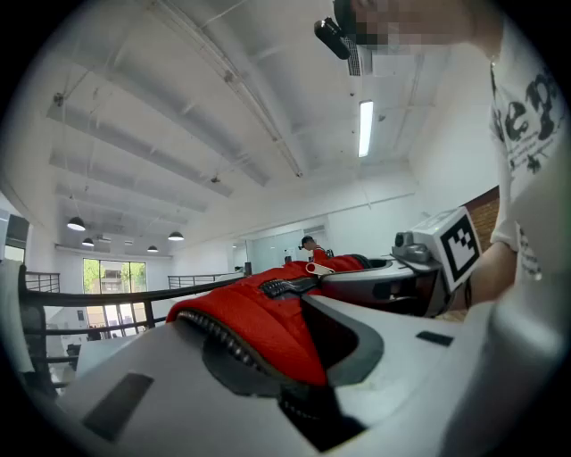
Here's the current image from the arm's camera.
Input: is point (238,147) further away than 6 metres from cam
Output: No.
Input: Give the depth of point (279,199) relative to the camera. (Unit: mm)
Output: 3874 millimetres.
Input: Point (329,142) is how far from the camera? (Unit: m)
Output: 2.676 metres.
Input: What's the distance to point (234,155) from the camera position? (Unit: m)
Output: 2.846 metres.
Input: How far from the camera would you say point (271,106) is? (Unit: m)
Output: 1.674 metres.
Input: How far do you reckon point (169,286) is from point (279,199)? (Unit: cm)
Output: 673.1 centimetres.
